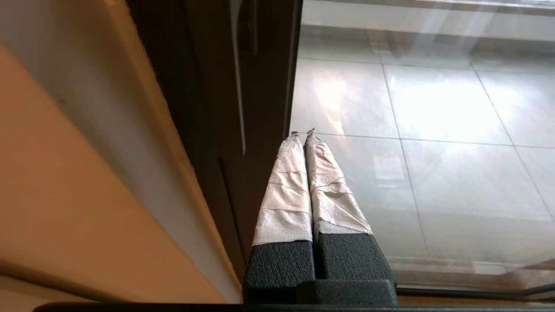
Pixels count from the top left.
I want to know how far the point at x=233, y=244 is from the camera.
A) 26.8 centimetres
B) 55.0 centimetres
B)
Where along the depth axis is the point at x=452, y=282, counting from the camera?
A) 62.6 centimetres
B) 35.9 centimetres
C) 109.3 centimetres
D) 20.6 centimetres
C)
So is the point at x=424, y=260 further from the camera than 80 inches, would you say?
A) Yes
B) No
B)
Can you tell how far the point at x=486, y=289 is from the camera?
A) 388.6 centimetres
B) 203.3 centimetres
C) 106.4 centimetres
C)
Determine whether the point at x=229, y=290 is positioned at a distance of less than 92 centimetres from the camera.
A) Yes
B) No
A)
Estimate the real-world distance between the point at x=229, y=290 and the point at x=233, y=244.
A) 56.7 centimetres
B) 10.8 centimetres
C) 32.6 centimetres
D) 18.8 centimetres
D)
